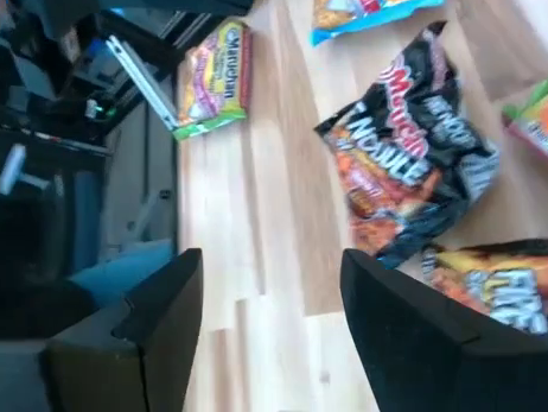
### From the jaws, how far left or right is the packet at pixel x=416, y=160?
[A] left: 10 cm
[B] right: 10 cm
B

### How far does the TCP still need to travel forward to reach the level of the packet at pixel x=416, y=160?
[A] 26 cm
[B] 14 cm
B

